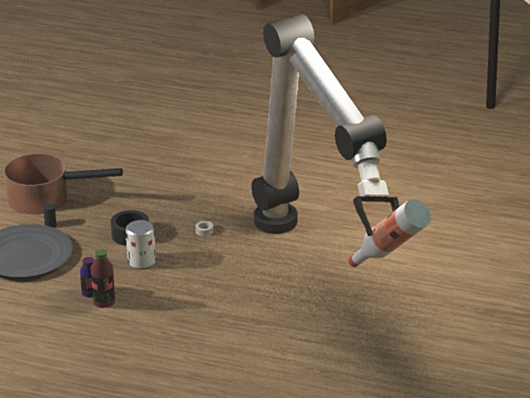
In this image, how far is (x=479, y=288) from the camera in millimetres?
5456

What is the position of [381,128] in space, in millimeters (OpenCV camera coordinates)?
(291, -177, 5279)

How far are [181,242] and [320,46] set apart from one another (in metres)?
1.175

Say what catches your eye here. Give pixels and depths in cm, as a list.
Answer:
- bottle (393, 231): 511.4 cm
- plate (32, 249): 564.1 cm

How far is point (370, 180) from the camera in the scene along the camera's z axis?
17.200 ft

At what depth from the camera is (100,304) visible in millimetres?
5410

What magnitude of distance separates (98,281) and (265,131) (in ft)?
3.220

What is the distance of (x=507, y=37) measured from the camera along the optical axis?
21.730 feet

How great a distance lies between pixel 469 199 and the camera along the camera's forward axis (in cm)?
582.3

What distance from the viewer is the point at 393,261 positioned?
18.275 ft

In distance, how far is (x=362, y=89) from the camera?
20.854 feet

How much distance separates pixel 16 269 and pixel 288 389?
0.886 m

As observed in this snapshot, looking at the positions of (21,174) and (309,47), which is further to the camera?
(21,174)

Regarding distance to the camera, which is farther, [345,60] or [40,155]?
[345,60]

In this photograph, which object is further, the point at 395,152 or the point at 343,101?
the point at 395,152

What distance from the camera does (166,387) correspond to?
5.124 meters

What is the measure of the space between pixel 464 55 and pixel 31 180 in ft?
4.790

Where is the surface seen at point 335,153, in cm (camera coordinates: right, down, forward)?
(20.3, -12.9, 604.3)
